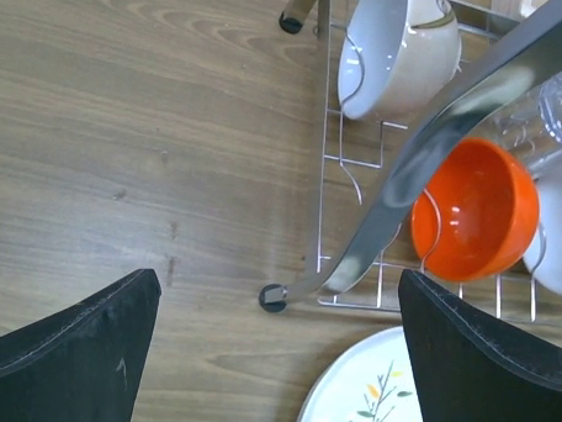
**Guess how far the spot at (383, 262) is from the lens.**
about 0.439 m

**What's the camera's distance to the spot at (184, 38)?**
about 0.434 m

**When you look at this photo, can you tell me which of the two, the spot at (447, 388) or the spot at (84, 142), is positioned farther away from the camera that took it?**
the spot at (84, 142)

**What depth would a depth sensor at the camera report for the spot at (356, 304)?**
about 0.423 m

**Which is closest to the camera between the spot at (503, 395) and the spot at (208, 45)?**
the spot at (503, 395)

